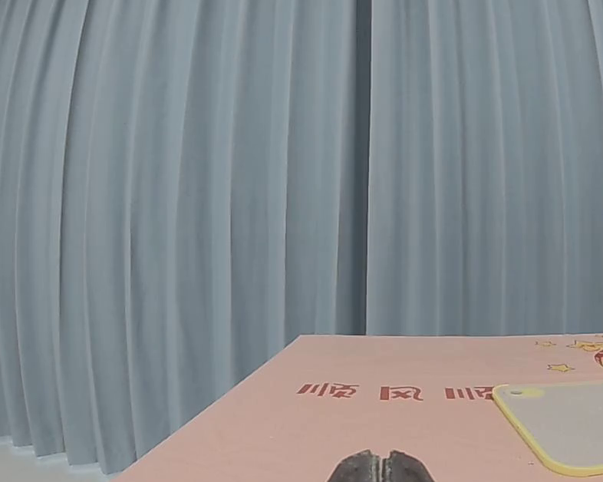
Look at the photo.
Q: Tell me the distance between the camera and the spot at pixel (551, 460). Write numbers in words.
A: twenty-three centimetres
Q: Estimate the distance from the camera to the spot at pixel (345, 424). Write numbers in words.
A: thirty-four centimetres
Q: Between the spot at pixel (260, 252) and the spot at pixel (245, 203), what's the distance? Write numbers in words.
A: seventeen centimetres
